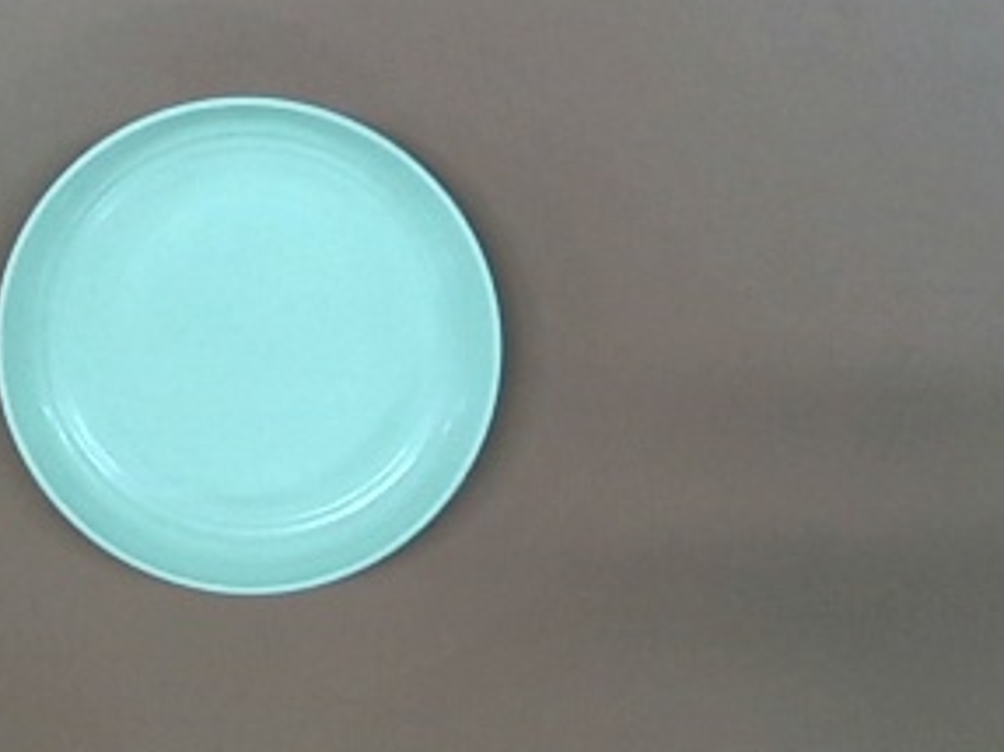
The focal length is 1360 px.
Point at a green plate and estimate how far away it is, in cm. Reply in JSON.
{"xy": [250, 323], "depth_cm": 55.0}
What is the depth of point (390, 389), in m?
0.553
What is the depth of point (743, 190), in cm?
54.3
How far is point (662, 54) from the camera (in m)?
0.535
